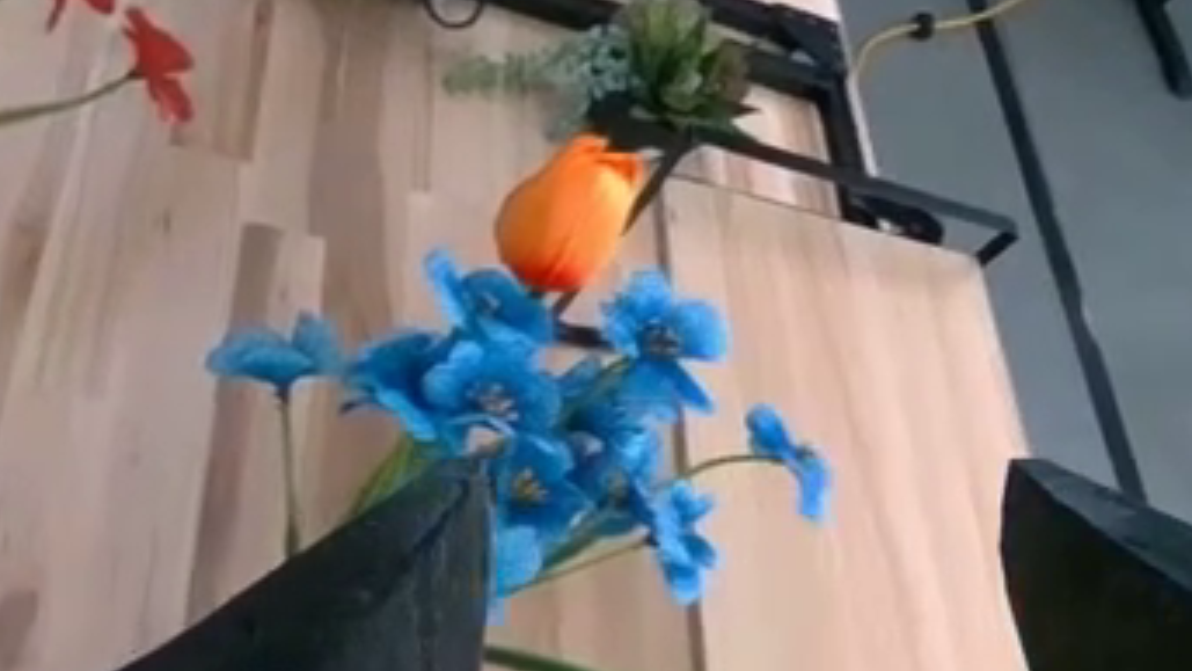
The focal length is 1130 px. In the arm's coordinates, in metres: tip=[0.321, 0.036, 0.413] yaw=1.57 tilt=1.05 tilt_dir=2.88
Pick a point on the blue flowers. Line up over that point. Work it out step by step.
Blue flowers: pixel (536, 391)
Spot straight below the gripper: below the picture
Gap right in the picture ~ 0.013 m
Gap up in the picture ~ 0.086 m
Picture right, in the arm's axes = (cos(yaw), sin(yaw)) = (cos(1.57), sin(1.57)) = (0.001, 1.000)
Picture up, in the arm's axes = (-sin(yaw), cos(yaw)) = (-1.000, 0.001)
Move = gap right * picture right + gap up * picture up = 0.013 * (0.001, 1.000) + 0.086 * (-1.000, 0.001) = (-0.086, 0.013) m
Target = tip + move = (0.321, 0.036) + (-0.086, 0.013) = (0.235, 0.049) m
Distance to move = sqrt((-0.086)**2 + 0.013**2) = 0.087 m
Lined up already (within 0.02 m)? 0.087 >= 0.02, so no
